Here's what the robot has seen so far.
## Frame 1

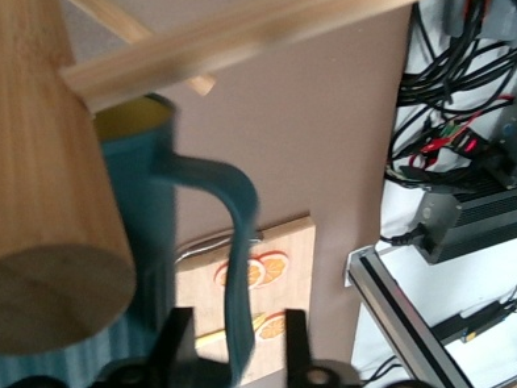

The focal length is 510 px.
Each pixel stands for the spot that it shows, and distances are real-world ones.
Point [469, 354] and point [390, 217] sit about 741 mm from each other.
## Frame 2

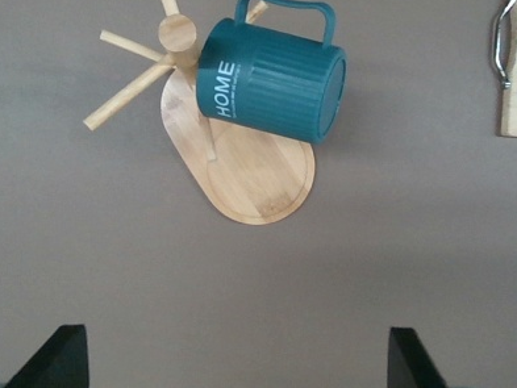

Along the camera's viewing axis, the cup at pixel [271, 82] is 360 mm out.
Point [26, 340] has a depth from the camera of 622 mm.
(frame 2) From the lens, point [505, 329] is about 658 mm away.
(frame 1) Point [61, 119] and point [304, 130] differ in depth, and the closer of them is point [61, 119].
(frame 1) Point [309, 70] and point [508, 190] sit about 345 mm from each other.
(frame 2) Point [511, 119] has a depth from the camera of 618 mm.
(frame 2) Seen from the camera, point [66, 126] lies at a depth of 602 mm.
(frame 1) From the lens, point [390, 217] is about 675 mm away.
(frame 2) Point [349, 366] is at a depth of 649 mm.
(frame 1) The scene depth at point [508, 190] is 631 mm.
